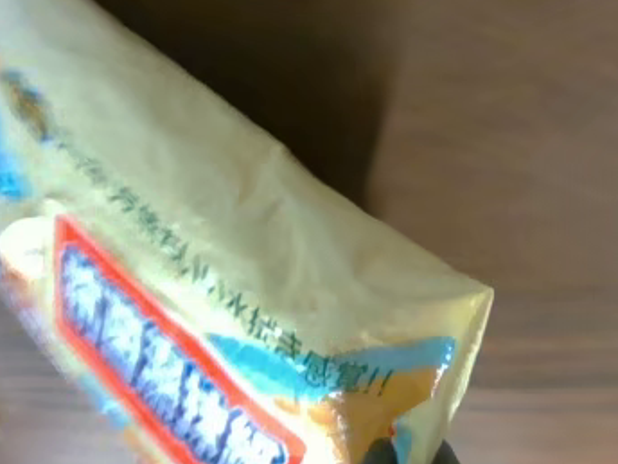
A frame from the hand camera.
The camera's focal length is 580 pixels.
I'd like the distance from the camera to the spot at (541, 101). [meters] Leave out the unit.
0.123

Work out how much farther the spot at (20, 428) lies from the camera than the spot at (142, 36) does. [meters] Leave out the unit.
0.178

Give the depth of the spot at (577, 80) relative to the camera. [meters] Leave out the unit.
0.117

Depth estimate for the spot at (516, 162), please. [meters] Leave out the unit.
0.132

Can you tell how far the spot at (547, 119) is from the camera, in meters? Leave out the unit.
0.124

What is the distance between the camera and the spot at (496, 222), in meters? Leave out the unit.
0.142

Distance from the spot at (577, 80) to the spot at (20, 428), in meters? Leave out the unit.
0.344

